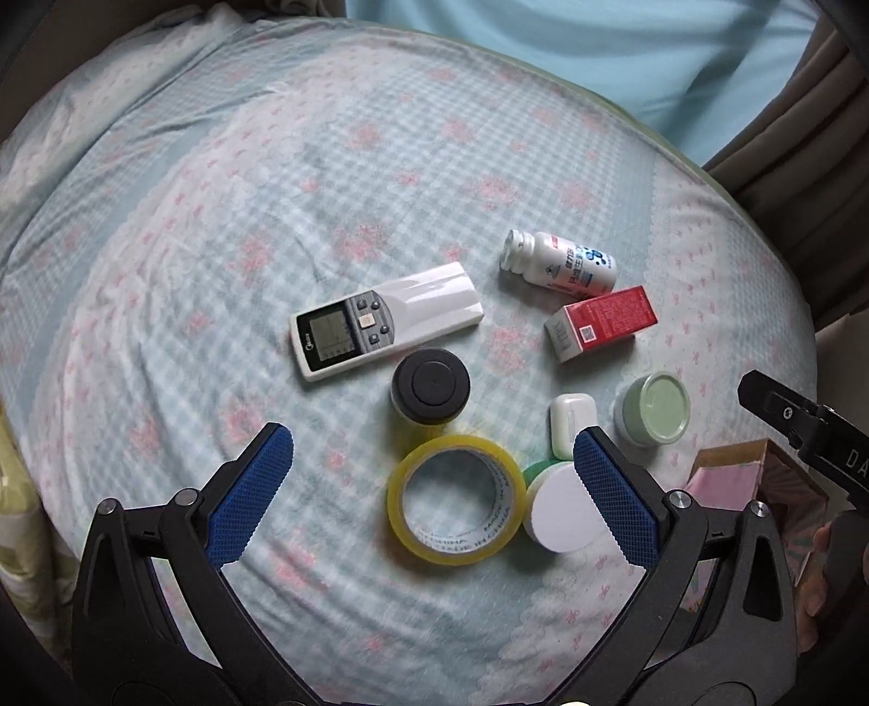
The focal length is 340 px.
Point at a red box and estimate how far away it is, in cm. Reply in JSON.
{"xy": [600, 323], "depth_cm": 26.3}
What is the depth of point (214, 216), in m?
0.29
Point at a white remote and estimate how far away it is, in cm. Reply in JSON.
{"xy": [386, 321], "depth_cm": 26.2}
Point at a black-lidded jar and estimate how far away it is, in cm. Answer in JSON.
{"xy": [430, 387], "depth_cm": 21.8}
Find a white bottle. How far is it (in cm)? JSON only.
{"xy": [560, 264], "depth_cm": 27.6}
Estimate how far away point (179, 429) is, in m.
0.21
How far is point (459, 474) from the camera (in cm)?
24.5
